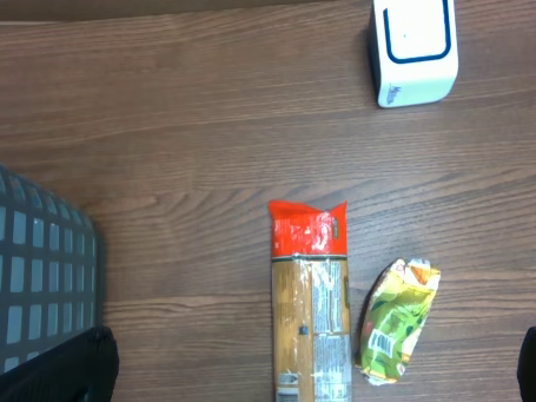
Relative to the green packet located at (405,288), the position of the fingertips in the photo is lower.
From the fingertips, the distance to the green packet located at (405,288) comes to 33 centimetres.
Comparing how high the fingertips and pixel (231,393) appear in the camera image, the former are higher.
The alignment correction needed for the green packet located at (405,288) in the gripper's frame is 10 centimetres to the right and 18 centimetres down.
